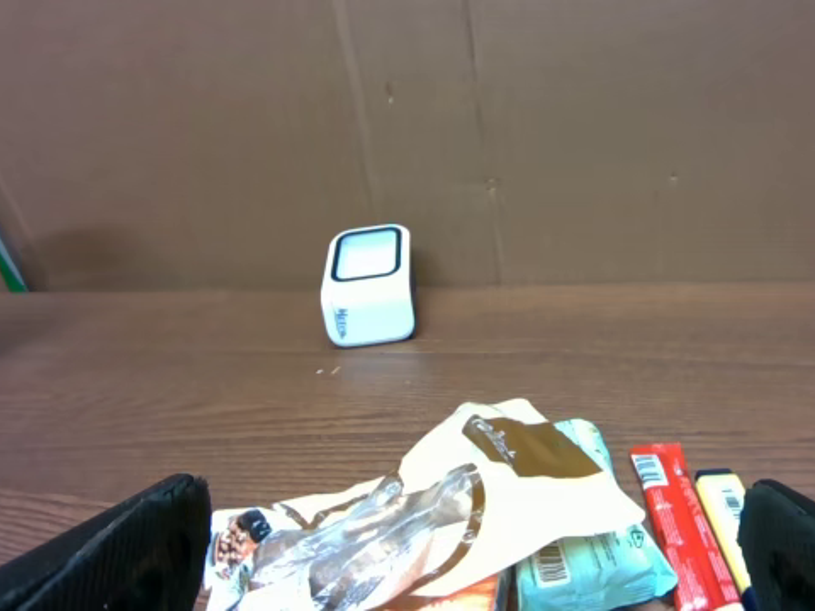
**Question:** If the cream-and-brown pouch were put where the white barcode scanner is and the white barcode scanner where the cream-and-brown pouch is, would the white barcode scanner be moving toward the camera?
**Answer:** Yes.

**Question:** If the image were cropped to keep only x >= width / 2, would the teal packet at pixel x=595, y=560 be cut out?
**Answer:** No.

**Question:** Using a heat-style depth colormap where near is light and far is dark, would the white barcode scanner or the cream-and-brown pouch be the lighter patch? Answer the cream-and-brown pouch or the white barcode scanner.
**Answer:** The cream-and-brown pouch.

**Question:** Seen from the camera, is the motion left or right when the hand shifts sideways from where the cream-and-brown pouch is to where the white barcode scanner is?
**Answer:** Left.

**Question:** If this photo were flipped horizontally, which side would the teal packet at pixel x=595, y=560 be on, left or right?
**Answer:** Left.

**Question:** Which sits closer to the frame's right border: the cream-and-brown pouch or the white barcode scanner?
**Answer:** The cream-and-brown pouch.

